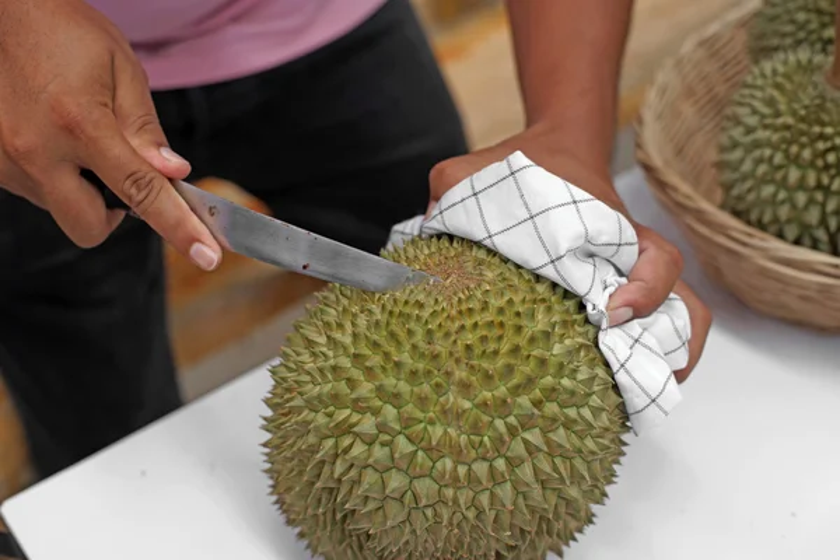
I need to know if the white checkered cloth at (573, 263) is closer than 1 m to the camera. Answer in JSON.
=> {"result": true}
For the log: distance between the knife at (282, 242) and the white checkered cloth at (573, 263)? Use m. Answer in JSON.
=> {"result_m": 0.167}
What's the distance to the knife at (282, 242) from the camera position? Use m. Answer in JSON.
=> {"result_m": 0.753}
